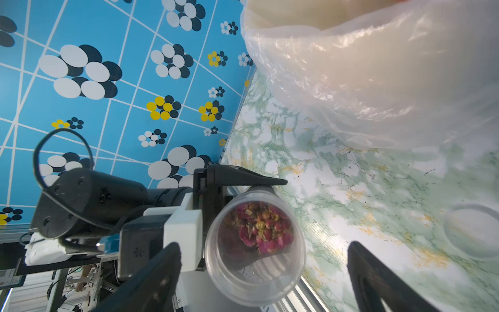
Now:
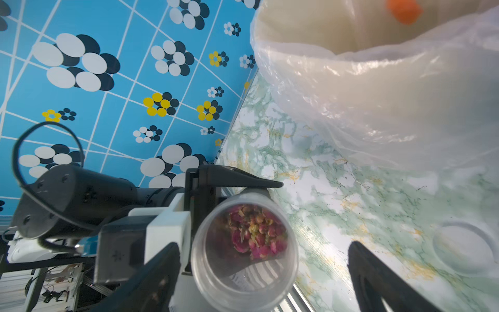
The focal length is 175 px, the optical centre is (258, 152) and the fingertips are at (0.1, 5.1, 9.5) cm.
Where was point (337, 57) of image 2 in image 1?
[323, 32]
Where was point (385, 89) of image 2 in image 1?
[373, 60]
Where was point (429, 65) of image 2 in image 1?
[416, 26]
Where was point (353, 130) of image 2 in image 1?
[347, 110]
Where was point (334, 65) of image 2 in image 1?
[320, 41]
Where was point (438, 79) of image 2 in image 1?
[428, 41]
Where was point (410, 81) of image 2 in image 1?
[398, 47]
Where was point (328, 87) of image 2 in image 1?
[317, 66]
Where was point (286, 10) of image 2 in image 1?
out of view
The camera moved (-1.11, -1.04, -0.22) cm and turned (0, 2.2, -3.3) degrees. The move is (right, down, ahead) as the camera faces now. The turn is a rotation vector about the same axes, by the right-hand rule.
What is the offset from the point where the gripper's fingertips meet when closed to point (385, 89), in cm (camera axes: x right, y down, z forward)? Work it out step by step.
Match in image 1: (373, 60)
Lens distortion: small
Without the rotation = (373, 60) rotated by (0, -2.2, 3.3) degrees = (369, 69)
Disparity in y = 69 - 89 = -20 px
Pixels from centre = 69 - 152 = -83 px
Depth = (focal length * move down - pixels from centre * move ahead) / disparity = (175 * (-1.04) - (-83) * (-0.22)) / (-20) = (-182 - 18.26) / (-20) = -200.26 / (-20) = 10.0 cm
Right of the camera: about 7.2 cm
Down from the camera: about -3.4 cm
Offset = (right, down, depth) - fingertips = (7.2, -3.4, 10.0) - (0.1, 5.1, 9.5) = (7.1, -8.5, 0.5) cm
Between the fingers? no
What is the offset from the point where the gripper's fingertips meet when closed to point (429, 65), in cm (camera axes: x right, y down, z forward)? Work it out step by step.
Match in image 1: (416, 26)
Lens distortion: small
Without the rotation = (416, 26) rotated by (0, -2.2, 3.3) degrees = (411, 39)
Disparity in y = 39 - 65 = -26 px
Pixels from centre = 39 - 152 = -113 px
Depth = (focal length * move down - pixels from centre * move ahead) / disparity = (175 * (-1.04) - (-113) * (-0.22)) / (-26) = (-182 - 24.86) / (-26) = -206.86 / (-26) = 8.0 cm
Right of the camera: about 7.8 cm
Down from the camera: about -3.7 cm
Offset = (right, down, depth) - fingertips = (7.8, -3.7, 8.0) - (0.1, 5.1, 9.5) = (7.7, -8.8, -1.5) cm
Between the fingers? no
